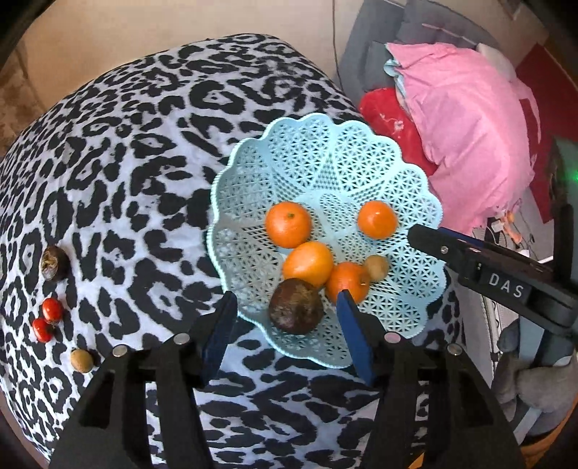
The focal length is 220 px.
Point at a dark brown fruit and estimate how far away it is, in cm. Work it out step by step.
Location: (296, 306)
Endpoints: (286, 332), (307, 282)
Size in pixels = √((307 − 286)² + (332 − 282)²) = 54 px
Physical size ≈ 3.7 cm
Distance = focal length × physical size / size in pixels = 220 × 3.7 / 54 = 15.1 cm
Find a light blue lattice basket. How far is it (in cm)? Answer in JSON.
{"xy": [322, 165], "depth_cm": 22.0}
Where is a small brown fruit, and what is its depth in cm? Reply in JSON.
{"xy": [376, 264], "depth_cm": 19.2}
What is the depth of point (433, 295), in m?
0.166
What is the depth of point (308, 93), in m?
0.268
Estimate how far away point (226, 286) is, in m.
0.133
